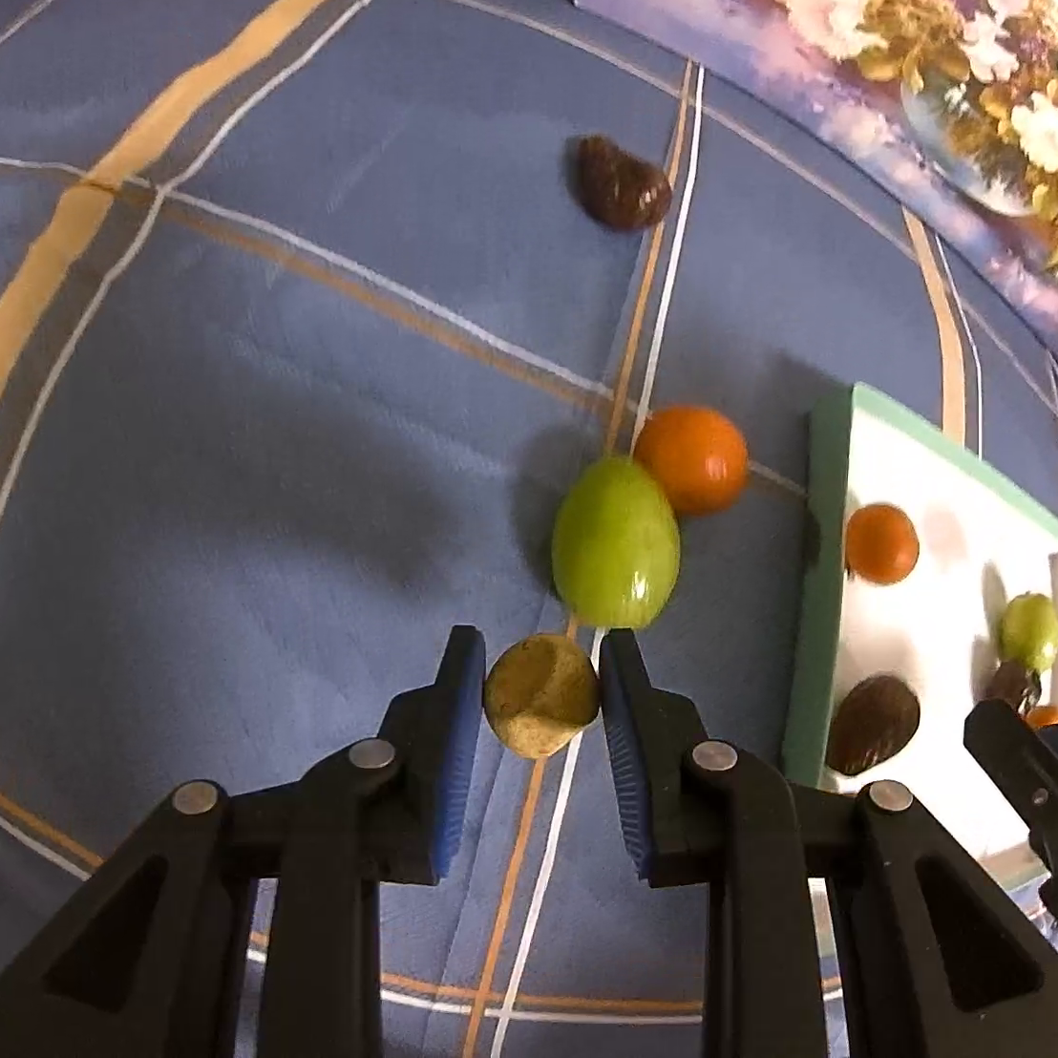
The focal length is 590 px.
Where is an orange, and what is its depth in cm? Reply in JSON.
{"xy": [692, 459], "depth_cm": 17.1}
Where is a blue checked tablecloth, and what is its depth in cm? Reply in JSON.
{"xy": [142, 410], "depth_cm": 14.7}
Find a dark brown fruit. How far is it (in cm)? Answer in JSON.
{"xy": [621, 184], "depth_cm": 20.8}
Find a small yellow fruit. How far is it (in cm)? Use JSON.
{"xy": [540, 697], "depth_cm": 10.6}
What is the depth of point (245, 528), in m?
0.150
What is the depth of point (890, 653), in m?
0.215
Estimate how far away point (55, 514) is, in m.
0.130
